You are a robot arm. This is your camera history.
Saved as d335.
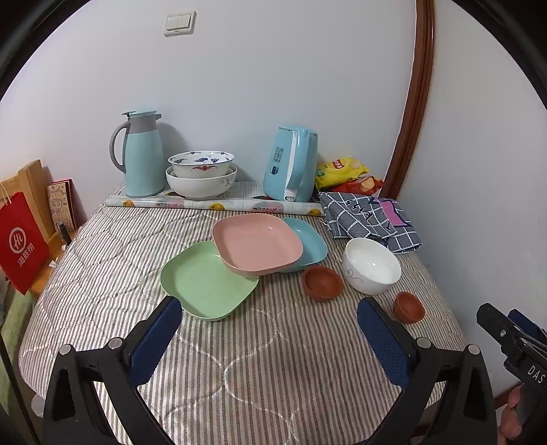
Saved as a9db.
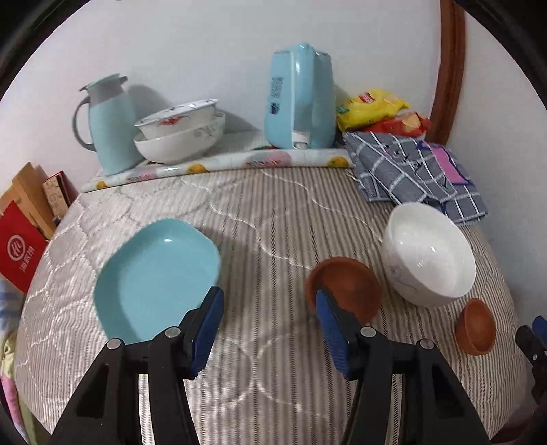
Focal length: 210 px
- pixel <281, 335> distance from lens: 179 millimetres
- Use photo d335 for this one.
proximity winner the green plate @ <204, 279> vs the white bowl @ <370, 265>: the green plate
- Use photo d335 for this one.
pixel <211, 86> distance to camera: 475 millimetres
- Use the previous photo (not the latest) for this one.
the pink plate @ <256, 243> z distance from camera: 380 millimetres
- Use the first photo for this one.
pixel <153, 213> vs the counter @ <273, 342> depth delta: 191 millimetres
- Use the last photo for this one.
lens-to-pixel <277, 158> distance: 330 millimetres
